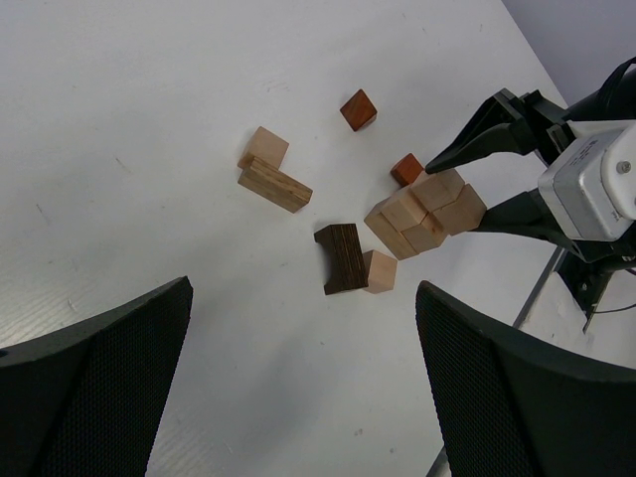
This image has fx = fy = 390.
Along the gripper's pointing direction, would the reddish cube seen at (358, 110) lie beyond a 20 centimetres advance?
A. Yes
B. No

A

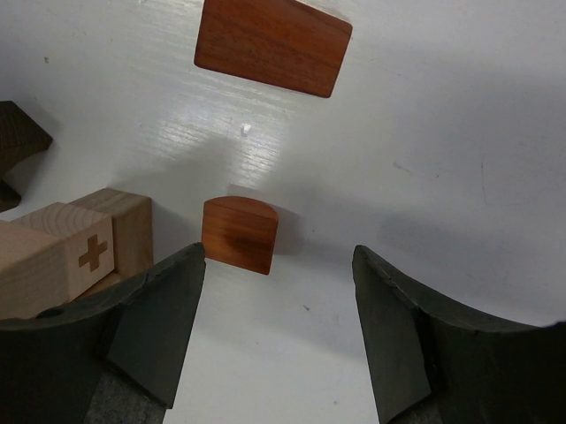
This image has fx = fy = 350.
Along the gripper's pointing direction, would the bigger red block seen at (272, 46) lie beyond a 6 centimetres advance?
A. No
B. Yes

A

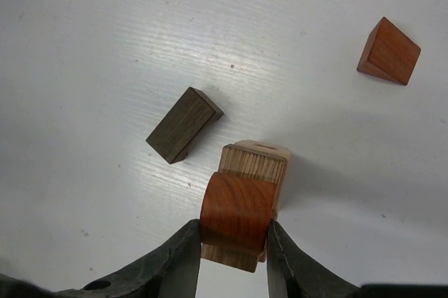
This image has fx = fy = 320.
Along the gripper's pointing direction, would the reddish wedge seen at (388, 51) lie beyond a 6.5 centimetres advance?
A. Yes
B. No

A

